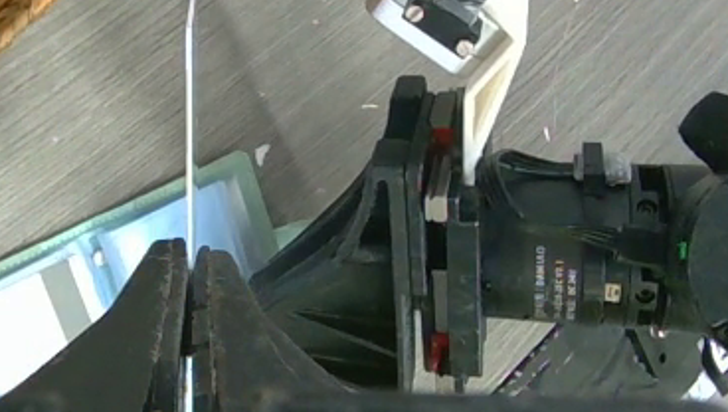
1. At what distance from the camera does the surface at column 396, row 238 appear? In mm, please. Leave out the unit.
287
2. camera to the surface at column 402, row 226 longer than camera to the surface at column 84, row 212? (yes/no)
No.
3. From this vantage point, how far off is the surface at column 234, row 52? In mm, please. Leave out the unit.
376
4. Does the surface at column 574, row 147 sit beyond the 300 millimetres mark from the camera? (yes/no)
Yes.
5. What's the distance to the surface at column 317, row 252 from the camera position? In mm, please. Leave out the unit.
329
